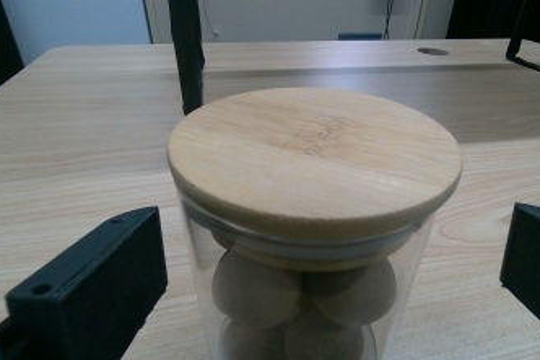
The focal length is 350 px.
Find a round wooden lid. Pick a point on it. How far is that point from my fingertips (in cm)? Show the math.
Where the fingertips would meet: pixel (326, 219), depth: about 11.4 cm
Round wooden lid: pixel (317, 165), depth: about 7.9 cm
Ahead = object depth - fingertip depth = 7.9 - 11.4 = -3.5 cm
Right of the fingertips: about -0.5 cm
Down from the fingertips: about -1.4 cm
Distance = sqrt(ahead^2 + right^2 + down^2) = sqrt((-3.5)^2 + (-0.5)^2 + (-1.4)^2) = 3.8 cm
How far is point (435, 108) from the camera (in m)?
0.371
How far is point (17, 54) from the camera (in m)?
1.125
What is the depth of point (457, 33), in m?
1.528
